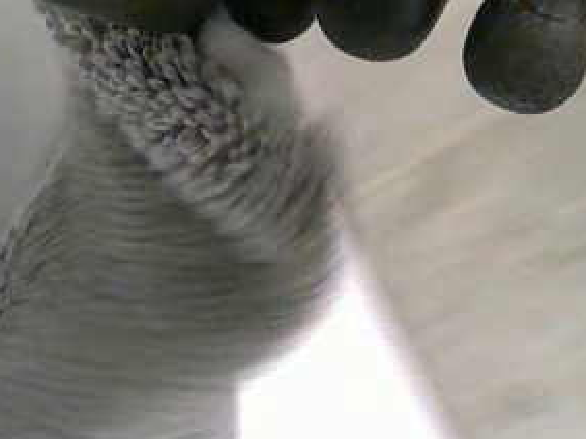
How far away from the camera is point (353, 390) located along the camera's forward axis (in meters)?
0.625

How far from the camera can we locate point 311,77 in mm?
743

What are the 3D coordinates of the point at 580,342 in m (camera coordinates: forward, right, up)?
(0.636, 0.216, -0.091)

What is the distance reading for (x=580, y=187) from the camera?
635 mm

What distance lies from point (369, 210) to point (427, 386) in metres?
0.151

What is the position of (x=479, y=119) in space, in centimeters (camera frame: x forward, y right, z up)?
(67.1, 15.3, 8.3)

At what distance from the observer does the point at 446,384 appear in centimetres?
68.3

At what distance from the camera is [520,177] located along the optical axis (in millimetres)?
656

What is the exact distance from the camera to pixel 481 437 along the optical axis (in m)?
0.671

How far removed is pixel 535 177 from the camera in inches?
25.63

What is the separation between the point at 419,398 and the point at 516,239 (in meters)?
0.150

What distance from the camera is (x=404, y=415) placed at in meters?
0.658

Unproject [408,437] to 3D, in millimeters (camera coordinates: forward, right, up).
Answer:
(646, 87, -163)

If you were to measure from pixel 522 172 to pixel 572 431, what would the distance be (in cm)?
19.7

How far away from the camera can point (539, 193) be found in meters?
0.649
